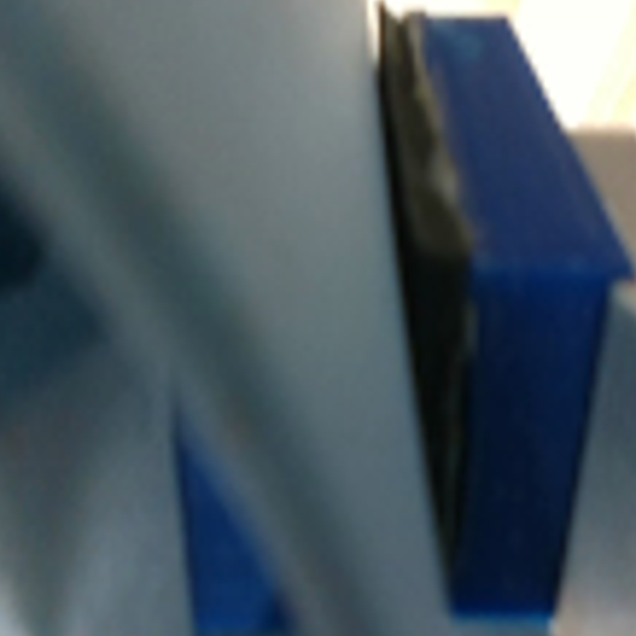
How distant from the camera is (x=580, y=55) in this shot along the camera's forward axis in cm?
46.6

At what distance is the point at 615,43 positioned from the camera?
46.6 cm

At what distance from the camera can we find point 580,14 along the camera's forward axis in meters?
0.458

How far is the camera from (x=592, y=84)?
0.473 meters

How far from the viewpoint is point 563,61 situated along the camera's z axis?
1.530ft

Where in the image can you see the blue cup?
[528,323]

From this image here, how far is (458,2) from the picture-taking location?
17.71 inches
